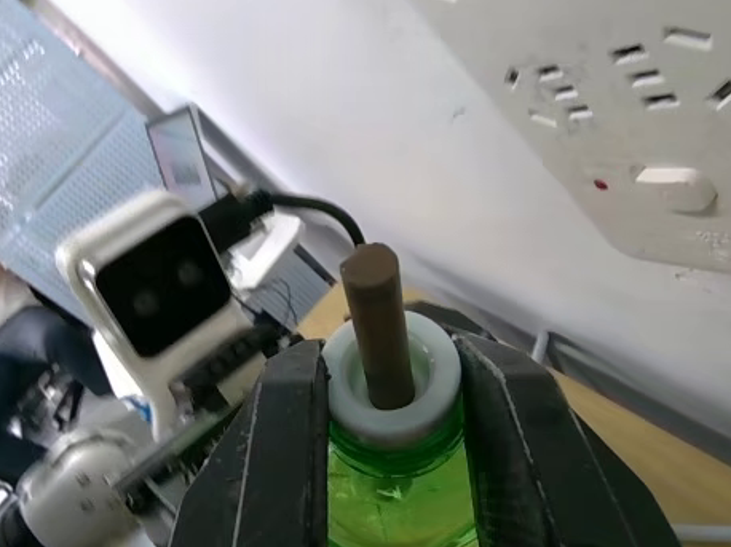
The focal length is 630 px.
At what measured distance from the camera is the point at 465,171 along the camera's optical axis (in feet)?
1.105

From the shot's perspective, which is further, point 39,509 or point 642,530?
point 39,509

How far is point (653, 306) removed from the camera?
30.2cm

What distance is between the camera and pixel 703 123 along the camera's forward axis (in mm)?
135

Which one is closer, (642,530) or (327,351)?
(642,530)

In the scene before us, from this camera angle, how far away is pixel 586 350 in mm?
440

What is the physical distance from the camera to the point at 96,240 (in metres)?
0.195

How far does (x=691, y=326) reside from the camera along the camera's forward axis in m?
0.286

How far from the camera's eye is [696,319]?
0.279 m

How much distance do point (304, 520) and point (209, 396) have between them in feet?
0.469

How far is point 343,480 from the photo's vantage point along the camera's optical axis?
9.7cm

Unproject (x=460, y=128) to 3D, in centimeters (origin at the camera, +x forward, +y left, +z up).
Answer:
(29.4, -4.4, 6.7)

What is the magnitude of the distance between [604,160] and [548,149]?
0.80 inches

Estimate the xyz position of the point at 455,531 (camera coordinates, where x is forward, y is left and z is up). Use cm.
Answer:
(10.1, -1.5, -4.2)

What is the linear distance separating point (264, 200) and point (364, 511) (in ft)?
0.498

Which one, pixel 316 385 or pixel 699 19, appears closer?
pixel 316 385

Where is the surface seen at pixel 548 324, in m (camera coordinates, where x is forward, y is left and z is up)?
(0.461, -0.133, -0.038)

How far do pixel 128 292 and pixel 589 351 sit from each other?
34.1 centimetres

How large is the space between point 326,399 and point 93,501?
0.236 metres

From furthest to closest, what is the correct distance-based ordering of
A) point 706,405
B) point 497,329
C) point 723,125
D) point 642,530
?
point 497,329, point 706,405, point 723,125, point 642,530

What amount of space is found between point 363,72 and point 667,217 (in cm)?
19.8

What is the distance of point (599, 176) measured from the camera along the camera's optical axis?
0.597 feet

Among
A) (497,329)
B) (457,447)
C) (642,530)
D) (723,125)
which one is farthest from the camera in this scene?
(497,329)
